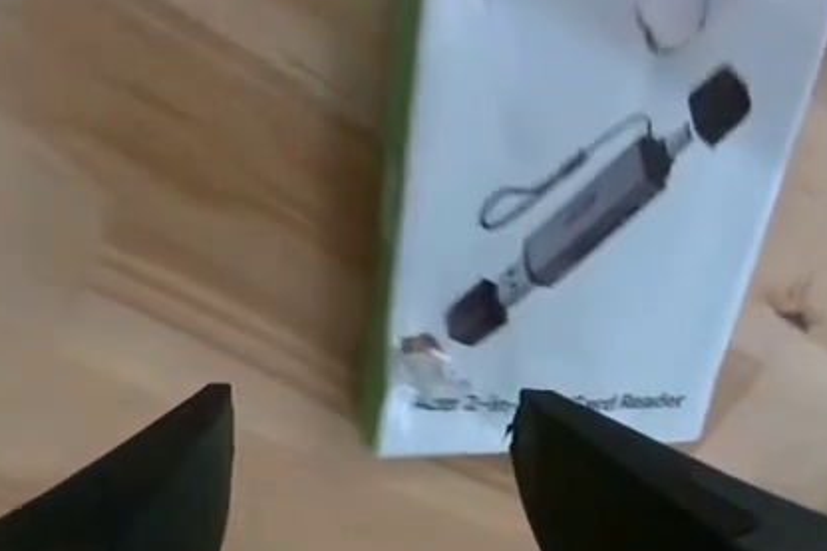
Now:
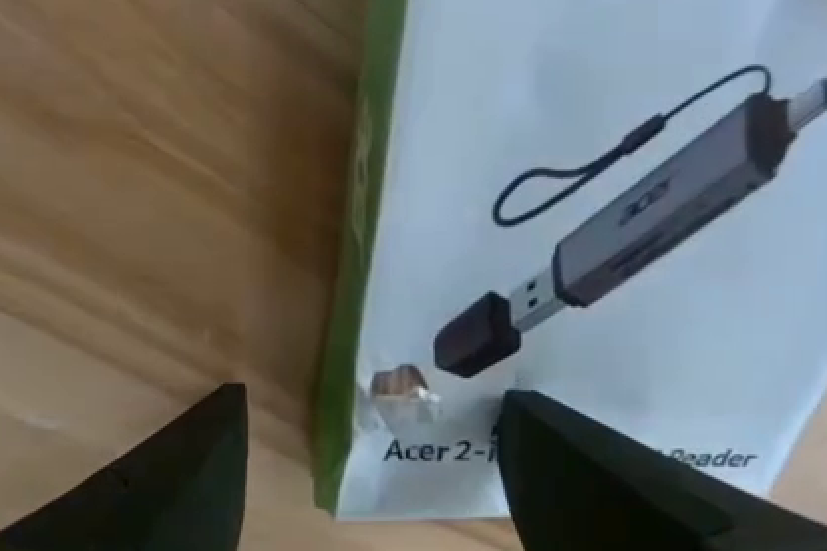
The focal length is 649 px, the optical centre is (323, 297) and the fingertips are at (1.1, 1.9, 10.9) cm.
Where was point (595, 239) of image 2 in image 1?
[551, 236]
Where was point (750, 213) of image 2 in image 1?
[653, 216]
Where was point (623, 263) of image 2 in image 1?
[572, 253]
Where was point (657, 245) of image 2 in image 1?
[593, 239]
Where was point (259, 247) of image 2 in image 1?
[328, 262]
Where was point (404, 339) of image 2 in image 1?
[424, 315]
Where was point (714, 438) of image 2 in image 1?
[653, 384]
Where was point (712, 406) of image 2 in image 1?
[647, 360]
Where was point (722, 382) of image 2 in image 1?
[657, 344]
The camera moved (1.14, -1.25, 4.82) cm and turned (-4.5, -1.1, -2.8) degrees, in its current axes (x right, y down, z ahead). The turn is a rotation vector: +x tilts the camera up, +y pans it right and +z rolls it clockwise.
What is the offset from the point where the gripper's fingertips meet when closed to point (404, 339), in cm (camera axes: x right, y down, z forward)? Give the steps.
Match in image 1: (424, 315)
Lens distortion: small
Without the rotation = (424, 315) rotated by (4.5, 1.1, 2.8) degrees = (437, 269)
Parallax in y = 269 - 339 = -70 px
Pixels from centre = 269 - 297 = -28 px
Depth = (focal length * move down - pixels from centre * move ahead) / parallax = (649 * (-1.25) - (-28) * 4.82) / (-70) = (-811.25 - (-134.96)) / (-70) = -676.29 / (-70) = 9.7 cm
Right of the camera = (x - centre x) * depth / focal length = (404 - 323) * 9.7 / 649 = 1.2 cm
Down from the camera = (y - centre y) * depth / focal length = (339 - 297) * 9.7 / 649 = 0.6 cm
From the fingertips = (right, down, depth) - fingertips = (1.2, 0.6, 9.7) - (1.1, 1.9, 10.9) = (0.1, -1.3, -1.2) cm
Between the fingers? maybe
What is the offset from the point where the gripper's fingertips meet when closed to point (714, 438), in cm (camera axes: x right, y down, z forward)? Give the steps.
Match in image 1: (653, 384)
Lens distortion: small
Without the rotation = (653, 384) rotated by (4.5, 1.1, 2.8) degrees = (663, 349)
Parallax in y = 349 - 438 = -89 px
Pixels from centre = 349 - 297 = 52 px
Depth = (focal length * move down - pixels from centre * move ahead) / parallax = (649 * (-1.25) - 52 * 4.82) / (-89) = (-811.25 - 250.64) / (-89) = -1061.89 / (-89) = 11.9 cm
Right of the camera = (x - centre x) * depth / focal length = (714 - 323) * 11.9 / 649 = 7.2 cm
Down from the camera = (y - centre y) * depth / focal length = (438 - 297) * 11.9 / 649 = 2.6 cm
From the fingertips = (right, down, depth) - fingertips = (7.2, 2.6, 11.9) - (1.1, 1.9, 10.9) = (6.1, 0.7, 1.0) cm
Between the fingers? no
